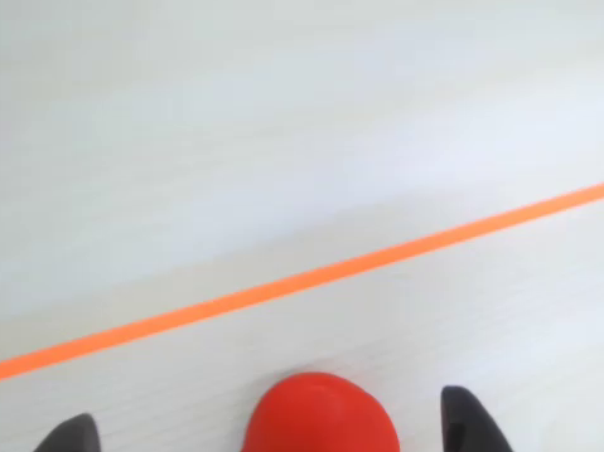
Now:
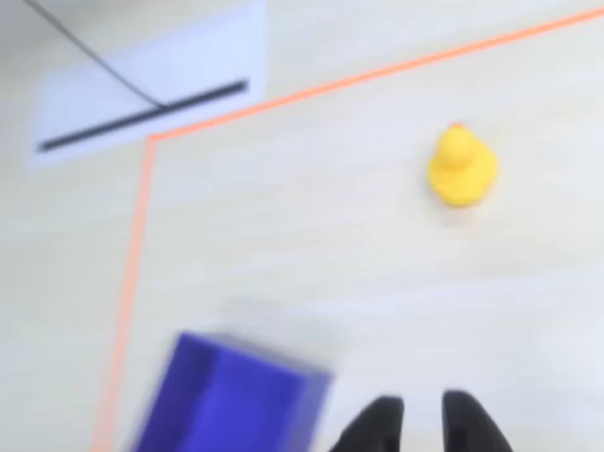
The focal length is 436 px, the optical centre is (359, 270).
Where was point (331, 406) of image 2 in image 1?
out of view
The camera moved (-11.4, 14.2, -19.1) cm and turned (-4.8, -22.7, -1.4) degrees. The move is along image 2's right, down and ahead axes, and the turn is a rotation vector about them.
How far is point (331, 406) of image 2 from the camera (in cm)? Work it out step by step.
In image 1: out of view, so can't triangulate
Estimated depth ~ 32.0 cm
